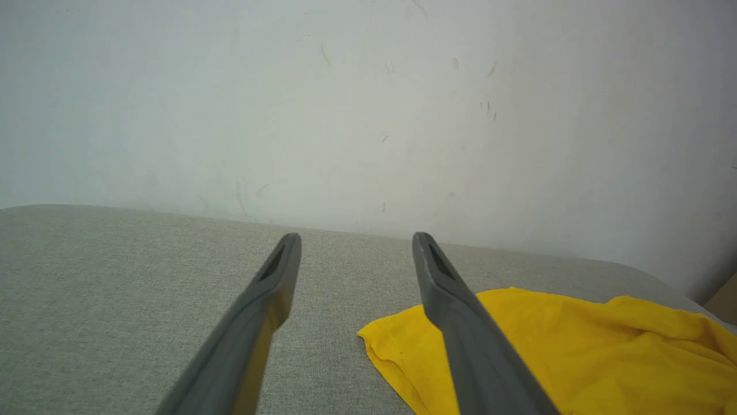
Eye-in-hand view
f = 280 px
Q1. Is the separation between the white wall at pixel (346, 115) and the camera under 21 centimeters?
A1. No

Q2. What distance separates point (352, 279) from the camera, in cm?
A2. 30.2 centimeters

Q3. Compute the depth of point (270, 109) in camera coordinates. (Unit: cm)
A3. 44.1 centimeters

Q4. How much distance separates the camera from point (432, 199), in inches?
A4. 21.5 inches

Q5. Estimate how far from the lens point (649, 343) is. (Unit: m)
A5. 0.257 meters

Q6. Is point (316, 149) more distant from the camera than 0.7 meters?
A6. No

